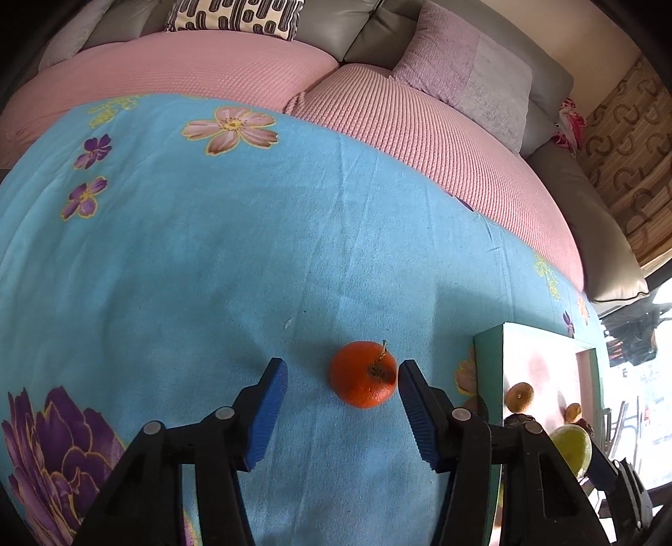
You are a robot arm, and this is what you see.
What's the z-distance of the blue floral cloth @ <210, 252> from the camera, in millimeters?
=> Approx. 137 mm.
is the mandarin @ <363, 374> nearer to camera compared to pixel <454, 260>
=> Yes.
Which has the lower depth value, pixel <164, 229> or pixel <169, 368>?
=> Pixel <169, 368>.
